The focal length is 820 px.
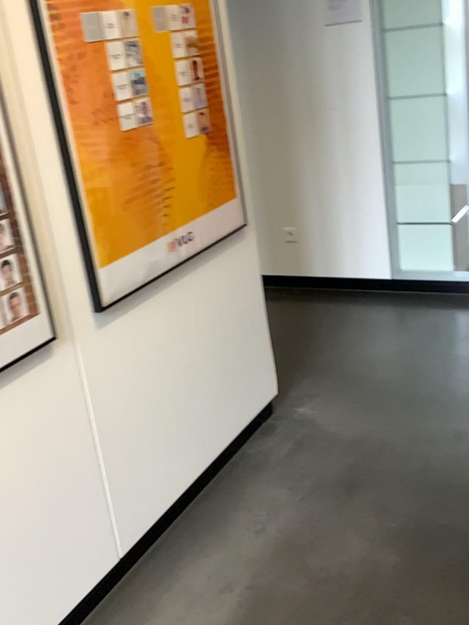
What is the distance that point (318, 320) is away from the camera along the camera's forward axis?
439cm

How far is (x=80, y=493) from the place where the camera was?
7.78ft

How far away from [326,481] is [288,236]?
220cm

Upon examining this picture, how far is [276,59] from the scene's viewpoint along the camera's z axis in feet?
14.7

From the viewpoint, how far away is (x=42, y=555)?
2.24 m

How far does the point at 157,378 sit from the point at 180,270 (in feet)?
1.21

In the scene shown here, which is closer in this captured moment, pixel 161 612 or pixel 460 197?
pixel 161 612

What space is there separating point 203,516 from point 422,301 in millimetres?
2083

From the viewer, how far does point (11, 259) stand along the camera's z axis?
2052mm

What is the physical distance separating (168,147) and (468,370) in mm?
1749

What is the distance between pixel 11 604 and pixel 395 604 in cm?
103

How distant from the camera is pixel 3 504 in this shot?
2098 mm

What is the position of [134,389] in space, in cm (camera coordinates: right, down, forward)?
(-31, 24, 258)

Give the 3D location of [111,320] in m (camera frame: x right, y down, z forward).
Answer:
(-0.37, 0.02, 2.45)

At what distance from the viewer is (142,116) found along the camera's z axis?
2.49 metres

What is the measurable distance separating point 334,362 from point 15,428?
202 centimetres

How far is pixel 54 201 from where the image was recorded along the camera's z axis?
86.3 inches

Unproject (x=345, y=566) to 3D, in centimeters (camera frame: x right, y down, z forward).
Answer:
(33, 76, 248)

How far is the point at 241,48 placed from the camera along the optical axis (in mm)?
4515
